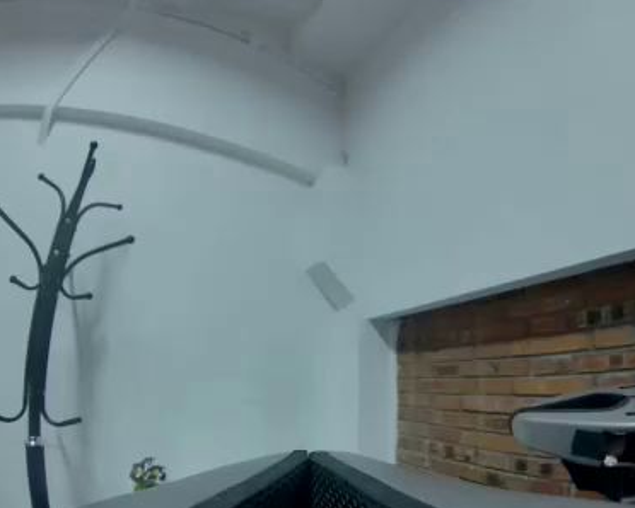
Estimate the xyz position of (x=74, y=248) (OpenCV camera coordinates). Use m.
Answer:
(-0.828, -0.075, 0.701)

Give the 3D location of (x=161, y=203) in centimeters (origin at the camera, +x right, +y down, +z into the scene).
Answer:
(-60.0, -22.3, 93.9)

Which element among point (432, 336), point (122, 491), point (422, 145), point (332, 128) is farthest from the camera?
point (332, 128)

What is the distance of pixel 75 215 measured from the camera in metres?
0.564

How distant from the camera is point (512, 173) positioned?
0.696 meters

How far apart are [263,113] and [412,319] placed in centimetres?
127.6

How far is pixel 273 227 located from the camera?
1.174 m

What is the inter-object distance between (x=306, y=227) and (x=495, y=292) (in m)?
0.854

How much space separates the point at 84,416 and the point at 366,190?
1.452m

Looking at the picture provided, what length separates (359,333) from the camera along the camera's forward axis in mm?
997

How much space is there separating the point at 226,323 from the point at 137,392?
1.287 feet

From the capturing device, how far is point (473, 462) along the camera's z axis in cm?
59.2

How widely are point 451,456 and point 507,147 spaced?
103.6 centimetres

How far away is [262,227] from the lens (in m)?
1.138

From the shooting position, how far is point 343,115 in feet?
5.666

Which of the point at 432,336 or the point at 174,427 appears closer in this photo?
the point at 174,427

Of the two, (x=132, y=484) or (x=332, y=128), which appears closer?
(x=132, y=484)

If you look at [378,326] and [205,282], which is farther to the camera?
[378,326]

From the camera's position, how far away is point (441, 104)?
1.013 metres

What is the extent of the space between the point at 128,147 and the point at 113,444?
1.145 metres

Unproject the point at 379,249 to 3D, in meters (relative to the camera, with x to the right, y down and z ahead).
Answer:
(0.260, -0.023, 1.093)

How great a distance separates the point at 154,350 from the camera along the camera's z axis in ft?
2.338

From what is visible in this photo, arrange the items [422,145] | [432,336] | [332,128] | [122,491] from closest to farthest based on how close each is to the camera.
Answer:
1. [122,491]
2. [432,336]
3. [422,145]
4. [332,128]
